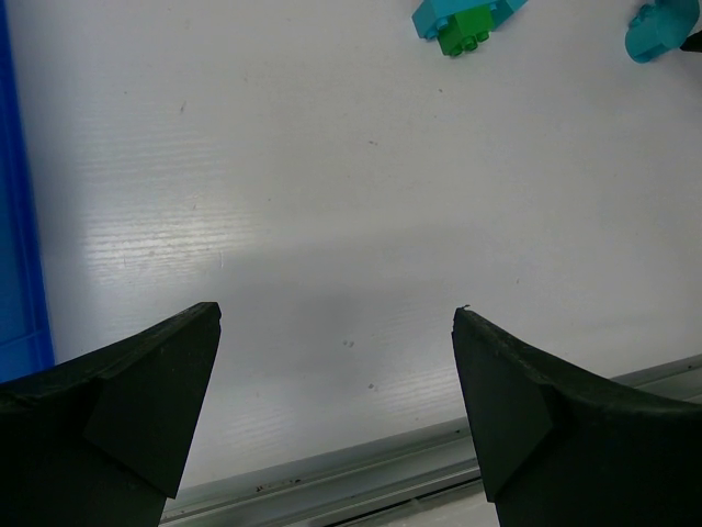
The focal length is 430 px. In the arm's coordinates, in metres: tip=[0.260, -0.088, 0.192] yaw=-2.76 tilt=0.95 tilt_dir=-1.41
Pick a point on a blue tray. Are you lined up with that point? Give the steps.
Blue tray: at (25, 337)
Where the gripper would land if it went straight down: (272, 296)
Gap right in the picture: about -0.146 m
Gap up in the picture: about -0.022 m
Picture right, in the arm's axes = (cos(yaw), sin(yaw)) = (cos(-2.76), sin(-2.76)) = (-0.928, -0.372)
Picture up, in the arm's axes = (-sin(yaw), cos(yaw)) = (0.372, -0.928)
Move = gap right * picture right + gap up * picture up = -0.146 * (-0.928, -0.372) + (-0.022) * (0.372, -0.928) = (0.127, 0.075) m
Goal = tip + move = (0.260, -0.088) + (0.127, 0.075) = (0.387, -0.013) m
Length of the move = sqrt(0.127^2 + 0.075^2) = 0.147 m
Lined up (within 0.02 m)? 0.147 >= 0.02, so no
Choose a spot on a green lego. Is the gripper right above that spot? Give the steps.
Green lego: at (468, 27)
Where the gripper would land if it went straight down: (272, 296)
Gap right in the picture: about 0.144 m
Gap up in the picture: about 0.211 m
Picture right, in the arm's axes = (cos(yaw), sin(yaw)) = (cos(-2.76), sin(-2.76)) = (-0.928, -0.372)
Picture up, in the arm's axes = (-sin(yaw), cos(yaw)) = (0.372, -0.928)
Move = gap right * picture right + gap up * picture up = 0.144 * (-0.928, -0.372) + 0.211 * (0.372, -0.928) = (-0.055, -0.249) m
Goal = tip + move = (0.260, -0.088) + (-0.055, -0.249) = (0.205, -0.337) m
Length of the move = sqrt((-0.055)^2 + (-0.249)^2) = 0.255 m
Lined up (within 0.02 m)? 0.255 >= 0.02, so no
